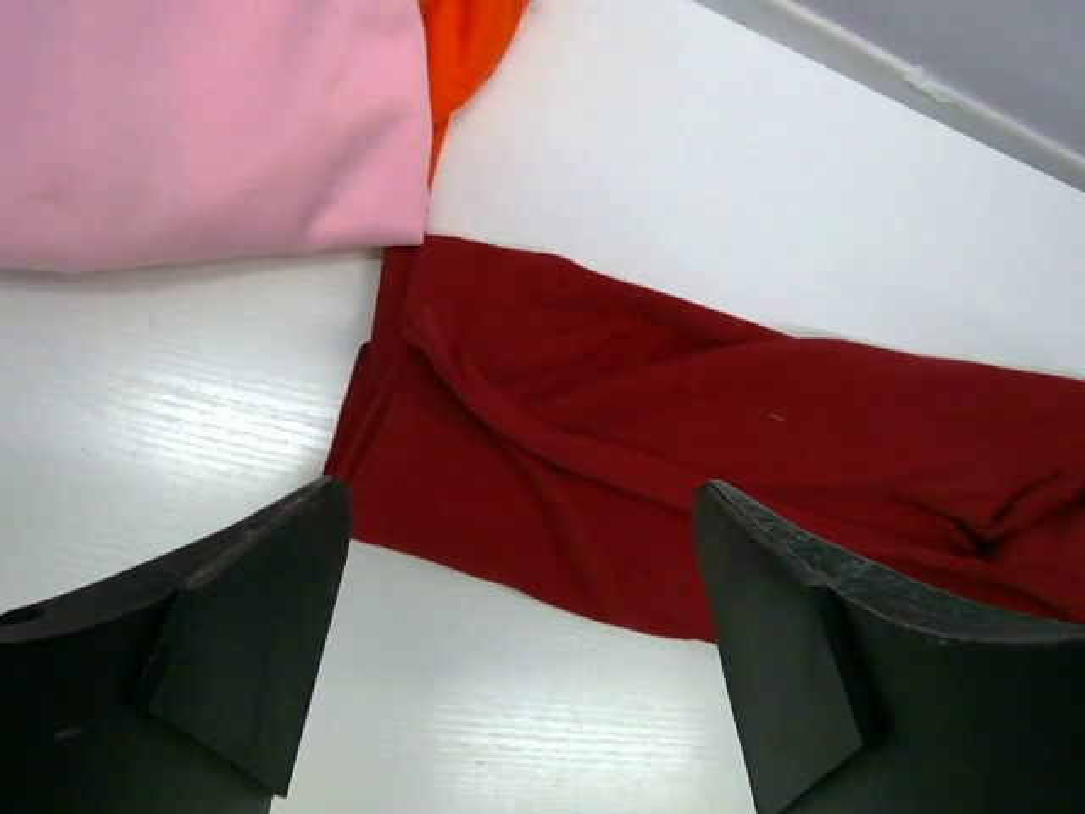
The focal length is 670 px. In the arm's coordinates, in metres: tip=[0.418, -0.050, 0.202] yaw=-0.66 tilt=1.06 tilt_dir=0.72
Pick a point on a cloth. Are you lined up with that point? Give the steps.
Cloth: at (545, 407)
Going straight down, the gripper lands at: (412, 500)
Offset right in the image ≈ 0.066 m
Offset up in the image ≈ 0.047 m
Image right, in the arm's axes = (cos(yaw), sin(yaw)) = (cos(-0.66), sin(-0.66)) = (0.790, -0.613)
Image up, in the arm's axes = (-sin(yaw), cos(yaw)) = (0.613, 0.790)
Move = offset right × image right + offset up × image up = 0.066 × (0.790, -0.613) + 0.047 × (0.613, 0.790) = (0.081, -0.003) m
New position = tip + move = (0.418, -0.050) + (0.081, -0.003) = (0.499, -0.053) m
Distance to move = √(0.081² + (-0.003)²) = 0.081 m
Lined up (within 0.02 m)? 0.081 ≥ 0.02, so no
